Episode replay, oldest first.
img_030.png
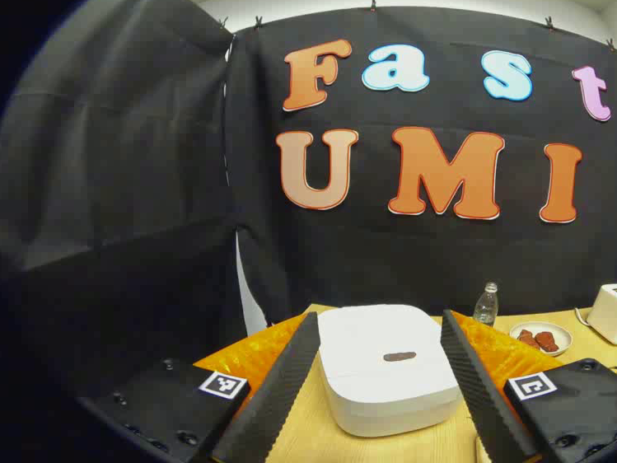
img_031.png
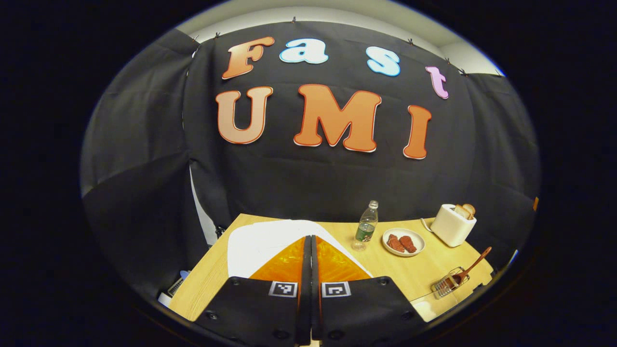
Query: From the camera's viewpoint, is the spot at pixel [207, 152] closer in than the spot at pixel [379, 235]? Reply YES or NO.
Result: NO.
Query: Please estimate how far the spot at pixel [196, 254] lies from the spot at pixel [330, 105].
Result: Approximately 48.8in.
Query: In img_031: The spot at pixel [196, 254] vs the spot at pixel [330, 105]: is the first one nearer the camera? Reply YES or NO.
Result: NO.
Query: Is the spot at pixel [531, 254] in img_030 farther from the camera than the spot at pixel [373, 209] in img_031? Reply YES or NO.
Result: YES.
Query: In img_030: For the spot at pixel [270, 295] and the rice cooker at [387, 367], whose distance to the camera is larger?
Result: The spot at pixel [270, 295].
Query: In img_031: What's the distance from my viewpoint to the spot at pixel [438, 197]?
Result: Approximately 27.0in.
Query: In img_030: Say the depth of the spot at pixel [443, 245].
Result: Approximately 29.7in.
